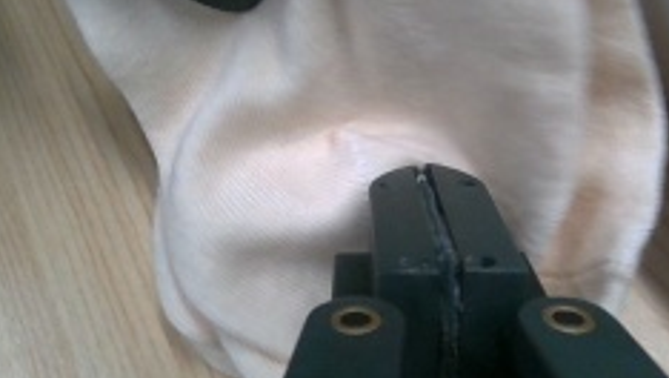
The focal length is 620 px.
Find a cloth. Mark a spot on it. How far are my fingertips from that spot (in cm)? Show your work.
Where the fingertips would meet: pixel (416, 219), depth ~ 11.2 cm
Cloth: pixel (441, 44), depth ~ 9.1 cm
Ahead = object depth - fingertip depth = 9.1 - 11.2 = -2.1 cm
Right of the fingertips ~ 0.2 cm
Down from the fingertips ~ -2.7 cm
Distance = sqrt(ahead**2 + right**2 + down**2) = sqrt((-2.1)**2 + 0.2**2 + (-2.7)**2) = 3.4 cm
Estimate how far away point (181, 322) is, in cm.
11.6
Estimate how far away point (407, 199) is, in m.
0.087
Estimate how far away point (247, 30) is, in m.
0.096
